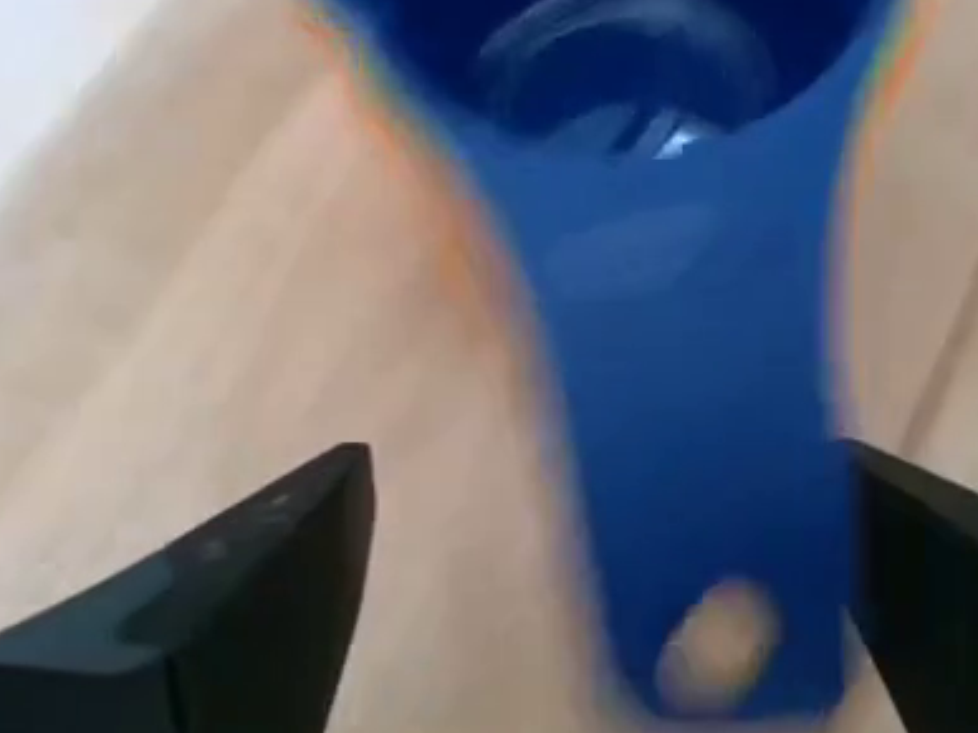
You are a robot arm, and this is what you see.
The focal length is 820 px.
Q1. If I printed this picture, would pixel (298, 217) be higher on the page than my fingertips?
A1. Yes.

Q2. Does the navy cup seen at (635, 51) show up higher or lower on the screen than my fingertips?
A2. In the picture, the navy cup seen at (635, 51) appears higher than the fingertips.

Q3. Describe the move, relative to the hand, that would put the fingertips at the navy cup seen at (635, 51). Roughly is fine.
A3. Head 0.01 meters right, 0.05 meters up and 0.07 meters forward.

